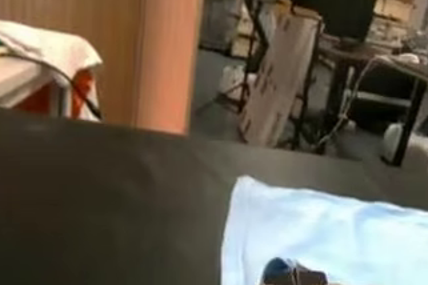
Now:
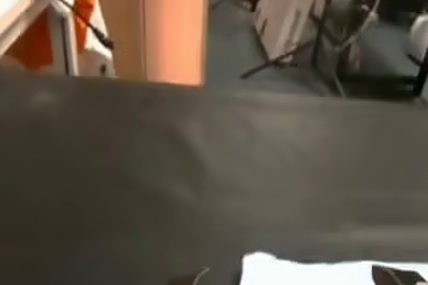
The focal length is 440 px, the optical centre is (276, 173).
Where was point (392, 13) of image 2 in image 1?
[369, 123]
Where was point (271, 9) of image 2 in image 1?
[255, 112]
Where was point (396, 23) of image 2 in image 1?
[372, 131]
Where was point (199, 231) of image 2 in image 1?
[138, 211]
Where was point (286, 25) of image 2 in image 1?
[267, 125]
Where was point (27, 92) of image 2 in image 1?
[24, 123]
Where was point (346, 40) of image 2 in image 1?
[320, 139]
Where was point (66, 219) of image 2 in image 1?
[39, 195]
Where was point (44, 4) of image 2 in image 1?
[48, 78]
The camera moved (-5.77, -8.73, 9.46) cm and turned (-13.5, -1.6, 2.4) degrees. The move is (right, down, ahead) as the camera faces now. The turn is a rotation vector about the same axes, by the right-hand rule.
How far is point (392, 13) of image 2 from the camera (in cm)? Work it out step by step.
Same point in image 1: (369, 123)
Lens distortion: small
With the camera's turn undone = (369, 123) rotated by (13.5, 1.6, -2.4) degrees = (383, 8)
Shift in x = 383 − 392 = -9 px, too small to triangulate
Depth by eye ≈ 361.2 cm
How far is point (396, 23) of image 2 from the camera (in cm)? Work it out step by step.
Same point in image 1: (372, 131)
Lens distortion: small
With the camera's turn undone = (372, 131) rotated by (13.5, 1.6, -2.4) degrees = (386, 17)
Shift in x = 386 − 396 = -10 px
Pixels from centre = 386 − 276 = 110 px
Depth = (focal length × move right − pixels from centre × move ahead) / shift = (440 × (-5.77) − 110 × 9.46) / (-10) = (-2538.8 − 1040.6) / (-10) = -3579.4 / (-10) = 357.9 cm
